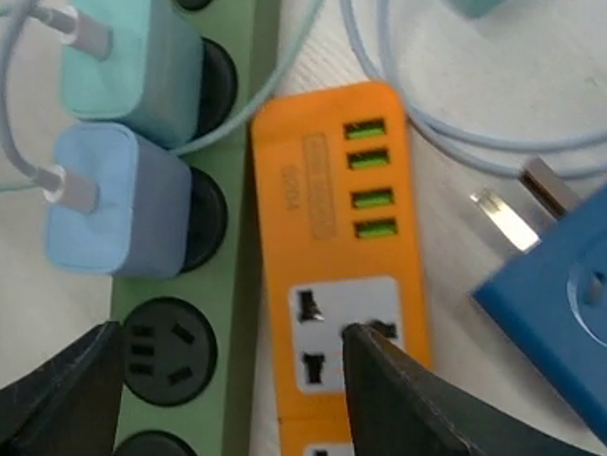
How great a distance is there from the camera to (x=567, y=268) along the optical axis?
0.164 meters

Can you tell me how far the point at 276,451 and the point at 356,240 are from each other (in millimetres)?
85

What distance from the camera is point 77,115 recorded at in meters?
0.182

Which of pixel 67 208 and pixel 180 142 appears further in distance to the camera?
pixel 180 142

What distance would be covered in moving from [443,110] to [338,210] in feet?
0.189

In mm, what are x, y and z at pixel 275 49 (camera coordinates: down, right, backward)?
(-65, -11, -241)

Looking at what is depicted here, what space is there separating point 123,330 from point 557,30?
0.176 metres

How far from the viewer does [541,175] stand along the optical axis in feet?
0.641

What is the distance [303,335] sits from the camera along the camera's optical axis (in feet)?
0.669

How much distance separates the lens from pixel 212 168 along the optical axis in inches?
8.55

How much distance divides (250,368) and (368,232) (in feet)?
0.220

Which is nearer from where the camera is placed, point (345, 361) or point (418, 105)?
point (345, 361)

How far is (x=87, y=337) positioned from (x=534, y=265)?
0.353 feet

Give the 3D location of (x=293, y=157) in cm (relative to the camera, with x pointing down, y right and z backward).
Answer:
(-2.2, -0.4, -21.1)

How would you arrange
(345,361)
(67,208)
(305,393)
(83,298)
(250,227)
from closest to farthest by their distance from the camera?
(345,361), (67,208), (305,393), (250,227), (83,298)

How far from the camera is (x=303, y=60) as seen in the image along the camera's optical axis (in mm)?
245

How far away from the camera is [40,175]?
164 millimetres

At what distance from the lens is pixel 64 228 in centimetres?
17.7

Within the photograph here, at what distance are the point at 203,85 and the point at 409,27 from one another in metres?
0.077

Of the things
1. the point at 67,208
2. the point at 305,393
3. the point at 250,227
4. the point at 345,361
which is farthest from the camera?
the point at 250,227

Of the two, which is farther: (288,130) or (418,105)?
(418,105)

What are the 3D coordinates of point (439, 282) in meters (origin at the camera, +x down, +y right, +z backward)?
(0.018, 0.046, -0.227)

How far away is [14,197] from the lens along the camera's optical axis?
0.871ft
